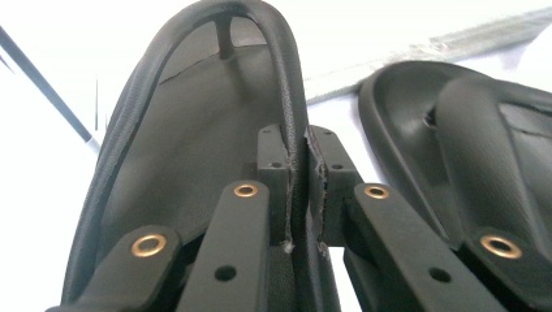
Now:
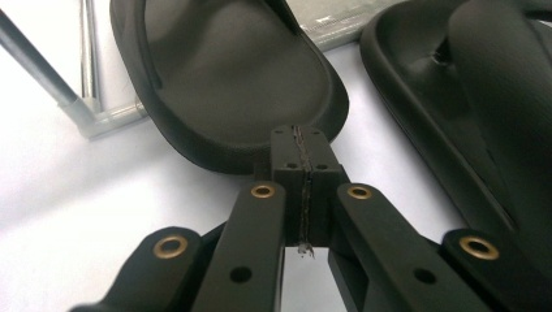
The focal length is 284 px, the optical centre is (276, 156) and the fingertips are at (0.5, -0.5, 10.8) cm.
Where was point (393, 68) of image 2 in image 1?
[387, 128]
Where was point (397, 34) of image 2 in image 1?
[394, 93]
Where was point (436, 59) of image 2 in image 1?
[427, 122]
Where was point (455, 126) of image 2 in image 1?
[437, 195]
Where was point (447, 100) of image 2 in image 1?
[433, 166]
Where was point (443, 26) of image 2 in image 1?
[436, 93]
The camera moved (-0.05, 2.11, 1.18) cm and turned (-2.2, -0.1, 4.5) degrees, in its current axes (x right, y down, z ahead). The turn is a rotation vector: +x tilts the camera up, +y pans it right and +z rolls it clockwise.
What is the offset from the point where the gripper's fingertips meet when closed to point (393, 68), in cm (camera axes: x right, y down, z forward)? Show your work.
In image 1: (387, 128)
Lens distortion: small
With the camera's turn undone = (387, 128) rotated by (2.2, 0.1, -4.5) degrees = (385, 108)
Shift in y = 108 − 68 = 40 px
Pixels from centre = 108 − 156 = -48 px
Depth = (focal length × move down − pixels from centre × move ahead) / shift = (284 × 2.11 − (-48) × 1.18) / 40 = (599.24 − (-56.64)) / 40 = 655.88 / 40 = 16.4 cm
Right of the camera = (x − centre x) × depth / focal length = (393 − 276) × 16.4 / 284 = 6.8 cm
Down from the camera = (y − centre y) × depth / focal length = (68 − 156) × 16.4 / 284 = -5.1 cm
From the fingertips = (right, down, depth) − fingertips = (6.8, -5.1, 16.4) − (0.5, -0.5, 10.8) = (6.3, -4.6, 5.6) cm
Between the fingers? no
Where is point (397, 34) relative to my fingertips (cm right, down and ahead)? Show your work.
In image 1: (394, 93)
Lens distortion: small
With the camera's turn undone = (394, 93) rotated by (2.2, 0.1, -4.5) degrees = (390, 72)
Shift in y = 72 − 34 = 38 px
Pixels from centre = 72 − 156 = -84 px
Depth = (focal length × move down − pixels from centre × move ahead) / shift = (284 × 2.11 − (-84) × 1.18) / 38 = (599.24 − (-99.12)) / 38 = 698.36 / 38 = 18.4 cm
Right of the camera ≈ 8.0 cm
Down from the camera ≈ -8.0 cm
From the fingertips = (right, down, depth) − fingertips = (8.0, -8.0, 18.4) − (0.5, -0.5, 10.8) = (7.5, -7.5, 7.6) cm
Between the fingers? no
